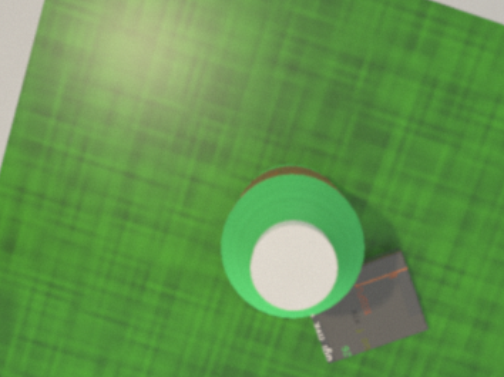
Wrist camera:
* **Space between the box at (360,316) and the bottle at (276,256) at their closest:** 0.2in
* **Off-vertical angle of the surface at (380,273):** 90 deg
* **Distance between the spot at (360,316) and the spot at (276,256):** 5.6in
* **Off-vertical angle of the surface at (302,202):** 30 deg
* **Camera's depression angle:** 85 deg
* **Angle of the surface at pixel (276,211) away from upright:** 30 deg
